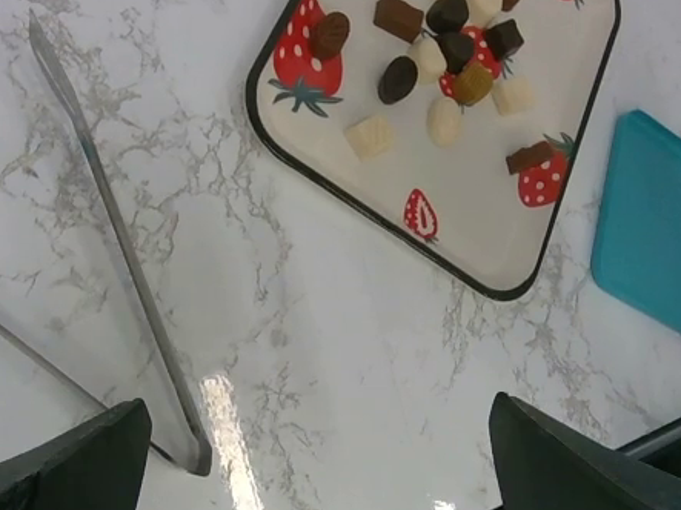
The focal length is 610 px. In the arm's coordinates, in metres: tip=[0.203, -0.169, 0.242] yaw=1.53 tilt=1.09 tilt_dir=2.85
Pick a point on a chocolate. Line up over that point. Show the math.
Chocolate: at (397, 17)
Going straight down, the gripper lands at: (152, 424)
Error right in the picture ~ 0.160 m
Error up in the picture ~ 0.300 m
Picture right, in the arm's axes = (cos(yaw), sin(yaw)) = (cos(1.53), sin(1.53)) = (0.041, 0.999)
Picture up, in the arm's axes = (-sin(yaw), cos(yaw)) = (-0.999, 0.041)
Move = error right * picture right + error up * picture up = 0.160 * (0.041, 0.999) + 0.300 * (-0.999, 0.041) = (-0.293, 0.172) m
Target = tip + move = (0.203, -0.169) + (-0.293, 0.172) = (-0.090, 0.003) m
Distance to move = sqrt((-0.293)**2 + 0.172**2) = 0.340 m
Lined up before the move (within 0.02 m)? 0.340 >= 0.02, so no
